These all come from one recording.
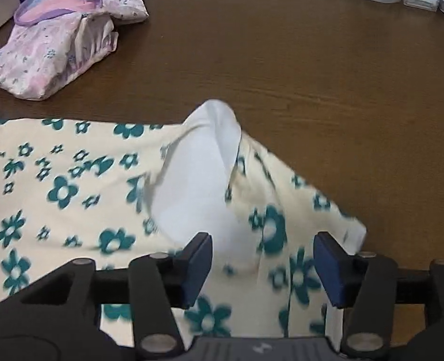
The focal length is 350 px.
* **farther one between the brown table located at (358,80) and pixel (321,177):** the brown table located at (358,80)
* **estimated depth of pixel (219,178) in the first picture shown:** 26 centimetres
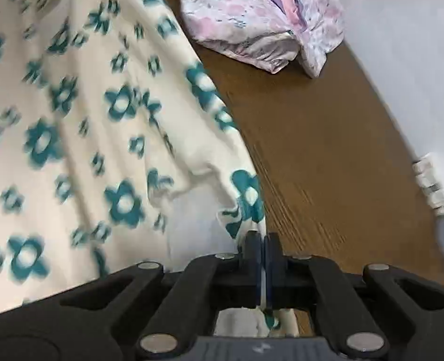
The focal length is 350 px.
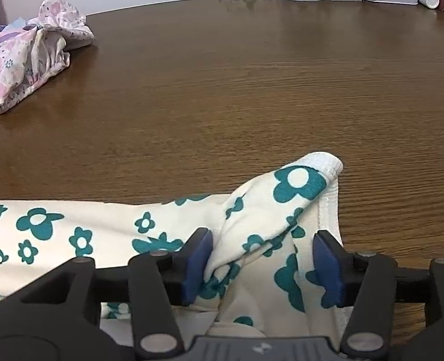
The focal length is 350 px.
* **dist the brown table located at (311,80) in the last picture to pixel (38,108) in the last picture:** 27 centimetres
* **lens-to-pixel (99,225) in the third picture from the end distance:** 25 centimetres
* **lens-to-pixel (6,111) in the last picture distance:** 33 centimetres
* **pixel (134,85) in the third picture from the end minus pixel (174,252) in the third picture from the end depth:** 13 centimetres
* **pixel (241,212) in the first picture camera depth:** 24 centimetres
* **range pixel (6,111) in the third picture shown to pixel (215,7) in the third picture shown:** 36 centimetres
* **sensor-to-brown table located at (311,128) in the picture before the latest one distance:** 41 centimetres
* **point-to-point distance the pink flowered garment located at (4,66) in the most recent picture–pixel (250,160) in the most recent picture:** 29 centimetres
